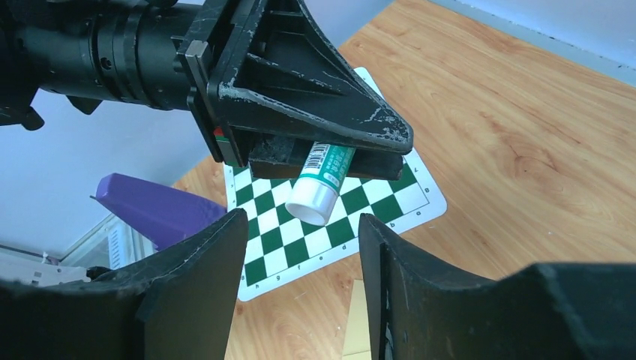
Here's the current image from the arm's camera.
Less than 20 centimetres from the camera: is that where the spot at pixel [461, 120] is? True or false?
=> False.
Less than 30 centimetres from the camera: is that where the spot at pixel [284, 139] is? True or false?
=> True.
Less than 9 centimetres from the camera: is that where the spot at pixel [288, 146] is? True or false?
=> False.
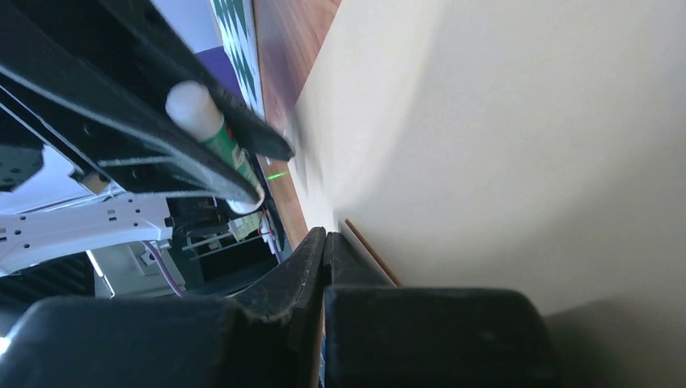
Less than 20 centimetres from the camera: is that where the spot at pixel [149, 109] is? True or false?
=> True.
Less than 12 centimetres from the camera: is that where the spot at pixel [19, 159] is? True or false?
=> False.
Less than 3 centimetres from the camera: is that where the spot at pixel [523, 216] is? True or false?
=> False.
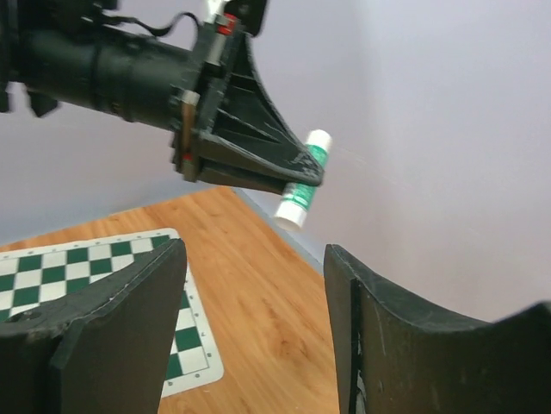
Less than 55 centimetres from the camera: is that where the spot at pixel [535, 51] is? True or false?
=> True.
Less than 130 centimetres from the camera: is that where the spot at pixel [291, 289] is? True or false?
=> True.
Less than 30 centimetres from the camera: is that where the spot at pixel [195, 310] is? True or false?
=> False.
